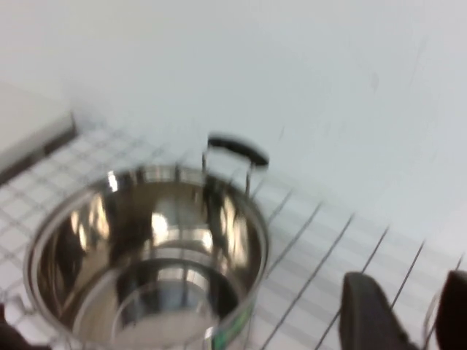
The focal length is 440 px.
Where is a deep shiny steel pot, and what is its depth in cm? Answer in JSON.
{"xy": [149, 260], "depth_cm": 53.8}
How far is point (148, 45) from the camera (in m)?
0.65
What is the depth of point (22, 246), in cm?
58.6
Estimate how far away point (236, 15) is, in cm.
54.0
